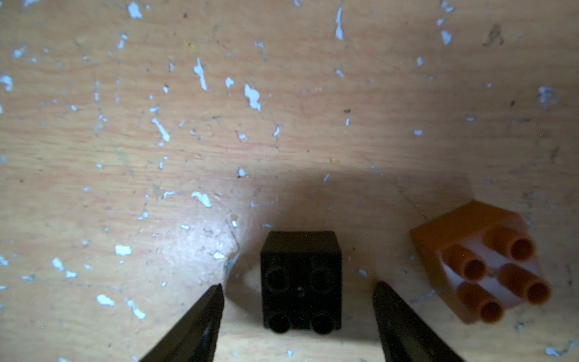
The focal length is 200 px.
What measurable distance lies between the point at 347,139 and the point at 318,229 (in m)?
0.04

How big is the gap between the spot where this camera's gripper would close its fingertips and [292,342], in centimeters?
2.7

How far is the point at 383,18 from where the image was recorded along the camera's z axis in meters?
0.08

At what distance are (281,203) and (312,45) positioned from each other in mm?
65

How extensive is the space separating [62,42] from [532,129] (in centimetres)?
20.6

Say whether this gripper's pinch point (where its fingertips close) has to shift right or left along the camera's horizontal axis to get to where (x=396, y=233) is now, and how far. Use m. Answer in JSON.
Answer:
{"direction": "right", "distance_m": 0.047}

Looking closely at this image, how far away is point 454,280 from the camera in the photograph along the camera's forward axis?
7.4 cm

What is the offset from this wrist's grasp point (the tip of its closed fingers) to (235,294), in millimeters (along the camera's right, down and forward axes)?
(-29, 3, 5)

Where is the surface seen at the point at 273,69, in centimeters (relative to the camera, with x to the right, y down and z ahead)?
(-0.8, -4.4, 8.7)

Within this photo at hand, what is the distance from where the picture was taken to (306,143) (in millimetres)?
90

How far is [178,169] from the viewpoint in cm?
9.4

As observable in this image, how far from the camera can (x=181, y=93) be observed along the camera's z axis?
0.296 feet

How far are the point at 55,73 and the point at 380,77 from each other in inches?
5.73

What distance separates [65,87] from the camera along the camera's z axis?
93 millimetres

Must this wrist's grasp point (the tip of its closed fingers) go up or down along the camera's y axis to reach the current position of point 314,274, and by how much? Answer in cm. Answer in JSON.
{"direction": "up", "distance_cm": 1.8}

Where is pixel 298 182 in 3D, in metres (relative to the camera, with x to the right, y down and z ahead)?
(0.003, 0.001, 0.092)

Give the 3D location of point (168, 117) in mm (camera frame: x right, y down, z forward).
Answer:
(-56, -26, 92)

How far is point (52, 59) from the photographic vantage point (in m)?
0.09

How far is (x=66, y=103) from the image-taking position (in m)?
0.09

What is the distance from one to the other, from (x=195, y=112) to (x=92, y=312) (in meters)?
0.11

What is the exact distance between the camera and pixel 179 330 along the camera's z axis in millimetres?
70

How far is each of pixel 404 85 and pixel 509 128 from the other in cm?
4.7
